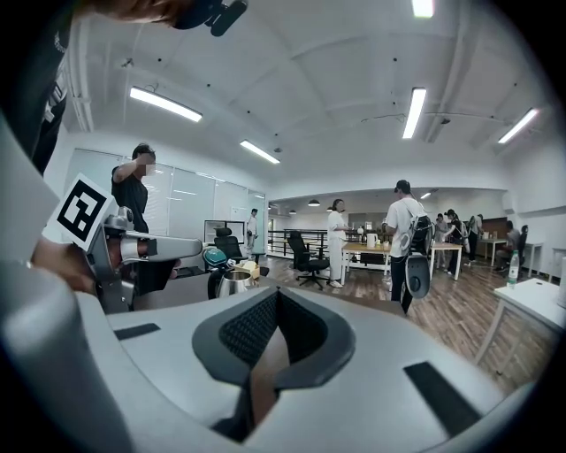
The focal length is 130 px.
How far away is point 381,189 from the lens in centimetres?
300.0

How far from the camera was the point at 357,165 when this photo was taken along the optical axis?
3.311m

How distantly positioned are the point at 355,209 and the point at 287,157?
3484 millimetres

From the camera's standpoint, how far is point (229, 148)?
11.639 feet

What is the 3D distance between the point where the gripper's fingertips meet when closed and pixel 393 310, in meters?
0.739

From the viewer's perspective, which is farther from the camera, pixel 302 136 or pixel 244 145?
pixel 302 136

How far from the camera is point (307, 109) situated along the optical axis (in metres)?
2.474

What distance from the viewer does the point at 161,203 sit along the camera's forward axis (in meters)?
2.219

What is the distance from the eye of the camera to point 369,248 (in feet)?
7.461

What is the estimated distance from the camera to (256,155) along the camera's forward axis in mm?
4275

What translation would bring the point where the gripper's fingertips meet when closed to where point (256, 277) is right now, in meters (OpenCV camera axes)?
(-0.168, 0.343, 0.818)

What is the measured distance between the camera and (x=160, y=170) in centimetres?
215.9

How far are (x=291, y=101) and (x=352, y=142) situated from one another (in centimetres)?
220.6

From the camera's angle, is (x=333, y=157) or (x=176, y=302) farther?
(x=333, y=157)

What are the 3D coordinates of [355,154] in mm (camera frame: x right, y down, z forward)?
(2148, -1989, 3343)

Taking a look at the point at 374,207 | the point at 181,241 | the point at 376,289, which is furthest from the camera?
the point at 374,207

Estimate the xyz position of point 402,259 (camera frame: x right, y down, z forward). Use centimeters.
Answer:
(133.0, 40.2, 113.5)

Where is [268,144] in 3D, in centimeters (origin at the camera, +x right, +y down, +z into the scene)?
(-37.7, -235.1, 367.4)

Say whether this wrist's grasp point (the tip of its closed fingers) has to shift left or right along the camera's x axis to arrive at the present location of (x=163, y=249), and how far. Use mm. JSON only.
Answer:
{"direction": "left", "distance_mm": 129}

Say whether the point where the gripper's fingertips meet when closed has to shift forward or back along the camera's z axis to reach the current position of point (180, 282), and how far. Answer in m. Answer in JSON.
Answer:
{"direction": "forward", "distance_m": 0.581}

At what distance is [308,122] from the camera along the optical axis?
2896 millimetres

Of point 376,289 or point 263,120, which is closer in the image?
point 376,289

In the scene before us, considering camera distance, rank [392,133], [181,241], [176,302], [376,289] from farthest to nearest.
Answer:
[392,133] > [376,289] > [176,302] > [181,241]

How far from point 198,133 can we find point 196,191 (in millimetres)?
1571

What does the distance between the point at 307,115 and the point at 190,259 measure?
4.385 m

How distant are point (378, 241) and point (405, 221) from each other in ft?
5.365

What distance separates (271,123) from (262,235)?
359.7 centimetres
